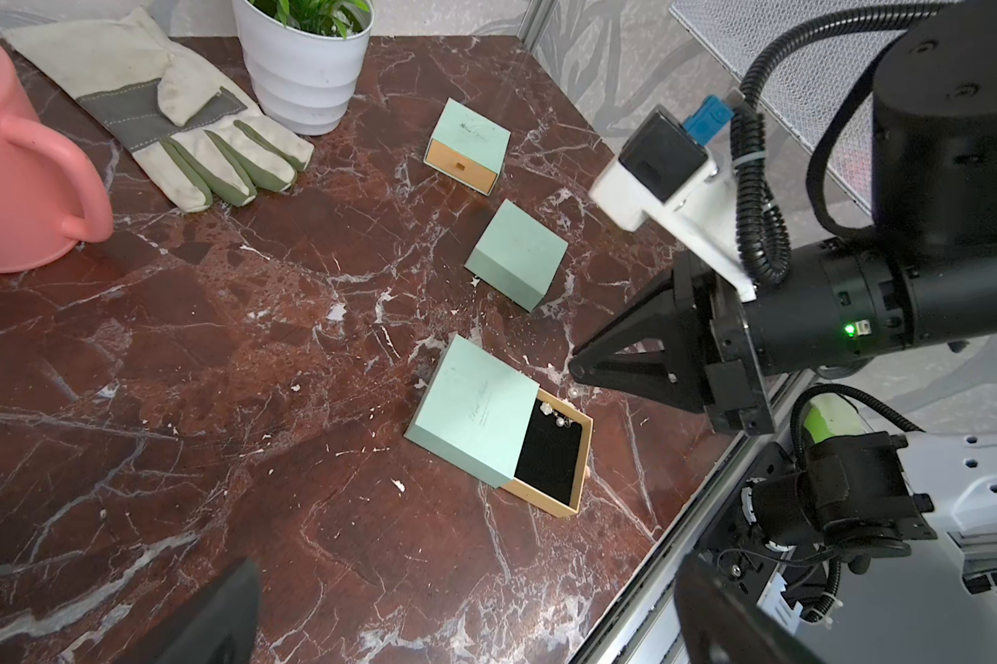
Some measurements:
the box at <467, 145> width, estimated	3.6 inches
